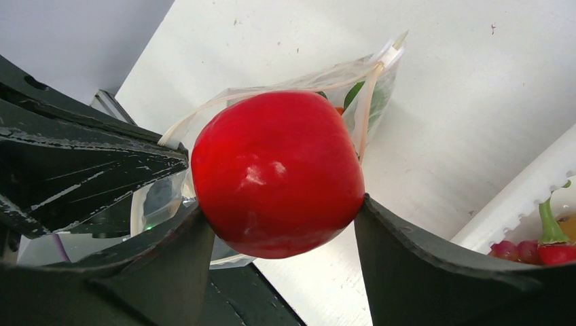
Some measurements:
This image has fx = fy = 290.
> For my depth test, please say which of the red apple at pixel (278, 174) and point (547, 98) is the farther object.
Point (547, 98)
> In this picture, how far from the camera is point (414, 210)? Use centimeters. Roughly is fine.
34 centimeters
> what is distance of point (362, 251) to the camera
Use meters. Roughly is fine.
0.13 meters
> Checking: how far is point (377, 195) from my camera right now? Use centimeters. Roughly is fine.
36 centimeters
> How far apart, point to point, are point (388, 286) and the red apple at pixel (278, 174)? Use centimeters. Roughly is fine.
5 centimeters
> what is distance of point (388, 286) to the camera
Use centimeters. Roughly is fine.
10 centimeters
